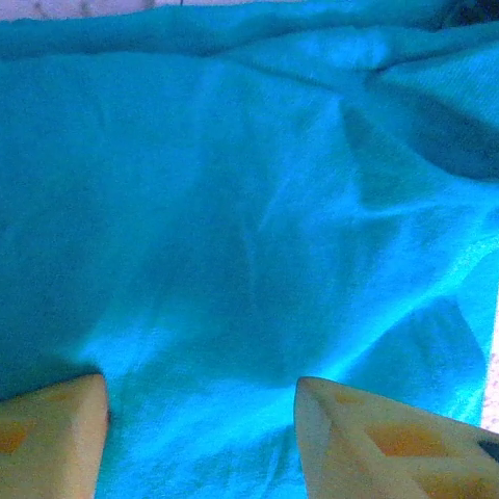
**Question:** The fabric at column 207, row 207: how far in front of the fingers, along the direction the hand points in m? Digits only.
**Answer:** 0.021

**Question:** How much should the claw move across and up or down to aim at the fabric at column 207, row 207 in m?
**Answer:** right: 0.001, then up: 0.039

